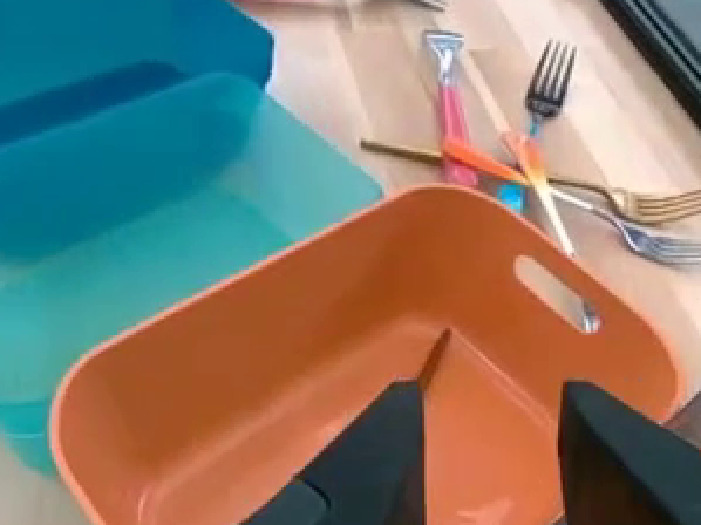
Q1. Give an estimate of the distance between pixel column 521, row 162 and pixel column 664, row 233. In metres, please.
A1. 0.098 metres.

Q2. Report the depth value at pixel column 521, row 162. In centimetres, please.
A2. 46.1 centimetres.

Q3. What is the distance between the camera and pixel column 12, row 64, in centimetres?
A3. 46.6 centimetres.

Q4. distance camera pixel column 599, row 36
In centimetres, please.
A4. 61.5 centimetres.

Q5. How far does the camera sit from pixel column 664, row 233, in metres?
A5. 0.453 metres.

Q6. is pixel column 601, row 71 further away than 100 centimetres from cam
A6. Nope.

